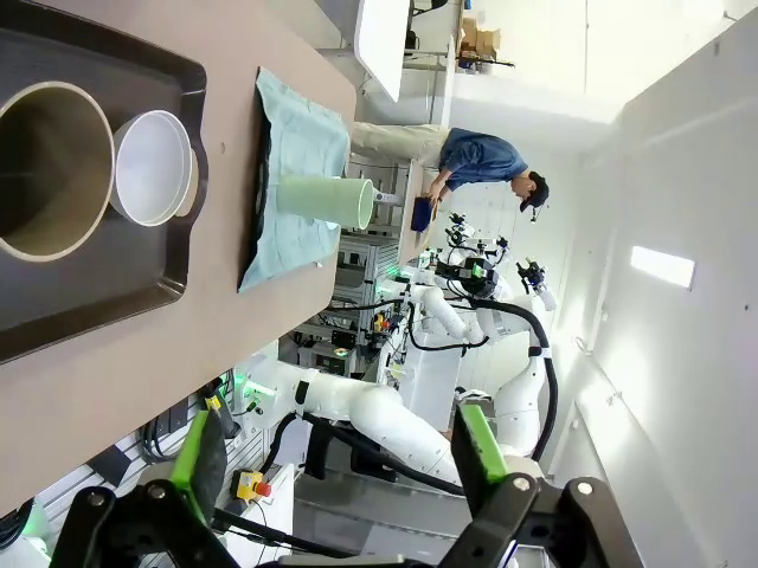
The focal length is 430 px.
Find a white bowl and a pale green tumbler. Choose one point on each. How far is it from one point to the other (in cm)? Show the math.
White bowl: pixel (154, 153), depth ≈ 39.8 cm
Pale green tumbler: pixel (338, 200), depth ≈ 69.5 cm
Gap across the image ≈ 17.5 cm
Depth gap = 69.5 - 39.8 = 29.7 cm
Straight-line distance = sqrt(gap across the image^2 + depth gap^2) = sqrt(17.5^2 + 29.7^2) = 34.5 cm
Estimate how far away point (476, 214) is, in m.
4.997
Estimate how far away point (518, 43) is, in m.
3.719
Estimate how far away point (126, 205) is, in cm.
36.7
